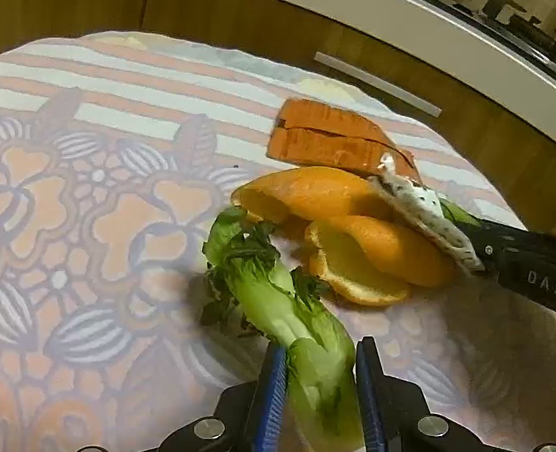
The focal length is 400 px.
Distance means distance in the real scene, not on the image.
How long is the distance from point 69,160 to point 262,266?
0.140m

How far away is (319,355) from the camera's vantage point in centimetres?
11.8

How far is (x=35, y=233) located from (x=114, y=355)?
0.074 meters

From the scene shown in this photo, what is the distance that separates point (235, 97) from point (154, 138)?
0.081 meters

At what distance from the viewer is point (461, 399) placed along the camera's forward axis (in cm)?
17.0

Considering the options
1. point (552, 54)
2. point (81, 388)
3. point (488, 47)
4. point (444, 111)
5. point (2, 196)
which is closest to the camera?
point (81, 388)

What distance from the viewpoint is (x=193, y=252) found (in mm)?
186

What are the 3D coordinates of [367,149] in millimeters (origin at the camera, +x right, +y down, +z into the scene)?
(59, -52, 258)

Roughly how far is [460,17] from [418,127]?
18.6 centimetres

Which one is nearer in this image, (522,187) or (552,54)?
(522,187)

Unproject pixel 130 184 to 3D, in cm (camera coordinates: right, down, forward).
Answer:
(-8.0, -2.3, 20.2)

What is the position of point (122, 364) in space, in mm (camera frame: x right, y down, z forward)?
(-62, 52, 140)

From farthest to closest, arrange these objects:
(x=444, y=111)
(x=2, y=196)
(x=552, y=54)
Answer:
(x=552, y=54)
(x=444, y=111)
(x=2, y=196)

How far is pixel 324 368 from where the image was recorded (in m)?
0.115

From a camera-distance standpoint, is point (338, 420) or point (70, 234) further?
point (70, 234)

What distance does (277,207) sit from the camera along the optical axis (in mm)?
194

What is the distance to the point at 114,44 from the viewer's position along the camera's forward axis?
0.955 ft

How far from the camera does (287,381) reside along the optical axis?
0.114 m

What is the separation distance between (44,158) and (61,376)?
0.417 feet

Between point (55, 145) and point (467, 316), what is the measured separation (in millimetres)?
263

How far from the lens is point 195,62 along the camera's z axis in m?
0.306

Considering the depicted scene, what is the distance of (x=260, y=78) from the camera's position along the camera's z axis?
312mm

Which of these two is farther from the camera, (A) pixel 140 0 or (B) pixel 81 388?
(A) pixel 140 0
